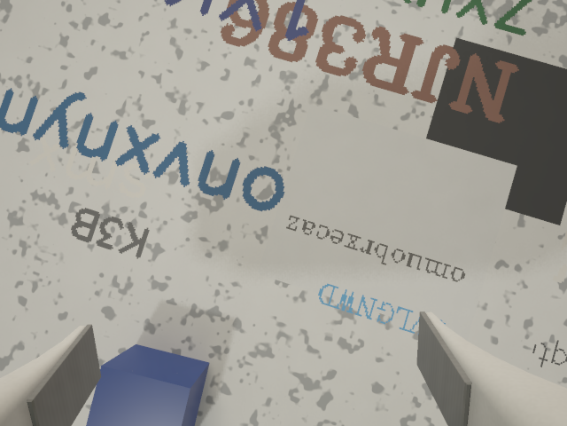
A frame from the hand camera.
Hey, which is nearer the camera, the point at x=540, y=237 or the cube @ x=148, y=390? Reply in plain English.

Closer: the cube @ x=148, y=390

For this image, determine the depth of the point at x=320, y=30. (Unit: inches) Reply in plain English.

Somewhere near 7.3in.

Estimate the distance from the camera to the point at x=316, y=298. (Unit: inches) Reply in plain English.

Around 7.0in.

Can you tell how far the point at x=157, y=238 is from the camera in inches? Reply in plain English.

7.1in from the camera.

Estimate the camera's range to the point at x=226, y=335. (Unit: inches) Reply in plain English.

The depth is 7.0in.

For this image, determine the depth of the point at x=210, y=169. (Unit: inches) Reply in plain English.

I'd say 7.2in.

